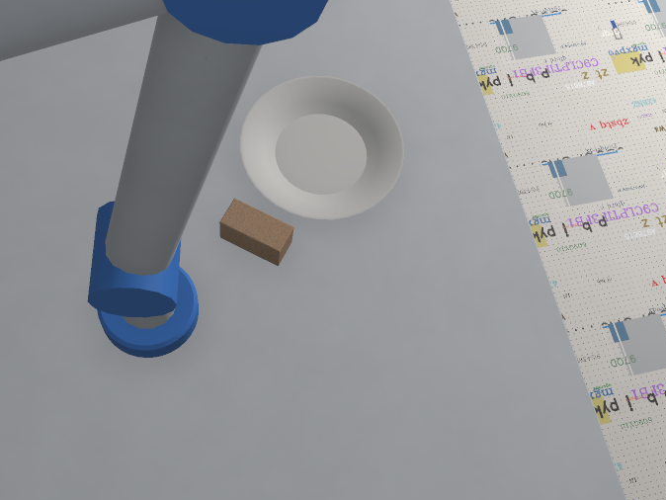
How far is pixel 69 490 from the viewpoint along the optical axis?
870mm

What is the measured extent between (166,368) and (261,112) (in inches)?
12.74

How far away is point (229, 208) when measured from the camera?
96.4 centimetres

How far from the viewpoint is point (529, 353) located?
0.978 m

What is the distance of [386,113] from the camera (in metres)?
1.057

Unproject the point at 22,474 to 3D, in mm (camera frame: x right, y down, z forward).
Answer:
(-310, 224, 871)

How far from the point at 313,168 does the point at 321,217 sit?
0.250 feet

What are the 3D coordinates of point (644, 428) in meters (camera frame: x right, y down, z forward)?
(0.572, 0.327, 1.615)

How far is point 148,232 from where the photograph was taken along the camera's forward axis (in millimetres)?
690

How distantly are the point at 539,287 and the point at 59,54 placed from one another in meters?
0.636

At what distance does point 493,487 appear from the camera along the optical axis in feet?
3.001

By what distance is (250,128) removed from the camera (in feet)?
3.386

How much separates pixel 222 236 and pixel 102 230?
210 mm

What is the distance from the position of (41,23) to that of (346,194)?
633mm

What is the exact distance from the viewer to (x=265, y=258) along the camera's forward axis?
0.985 meters

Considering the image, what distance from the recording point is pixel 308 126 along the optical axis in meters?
1.060

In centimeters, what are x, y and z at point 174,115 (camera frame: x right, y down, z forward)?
(-9.7, -8.2, 53.6)
